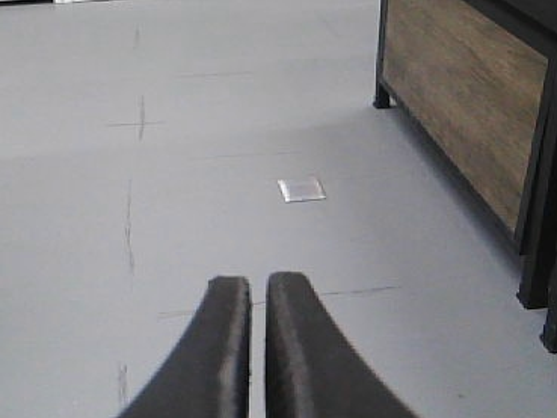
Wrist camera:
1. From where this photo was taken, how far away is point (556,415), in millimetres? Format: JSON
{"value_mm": 1368}
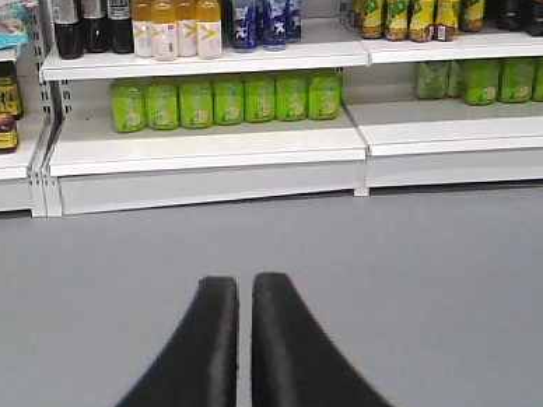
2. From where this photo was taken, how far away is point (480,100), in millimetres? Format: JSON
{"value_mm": 2173}
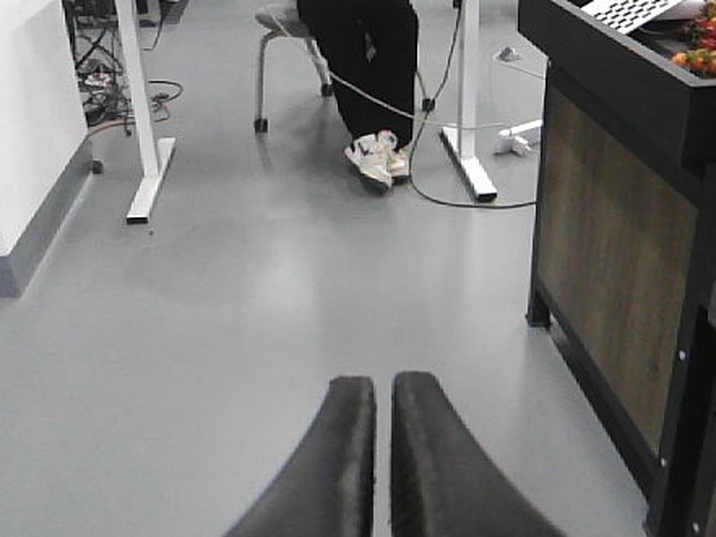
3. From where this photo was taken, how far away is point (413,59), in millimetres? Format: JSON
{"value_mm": 2679}
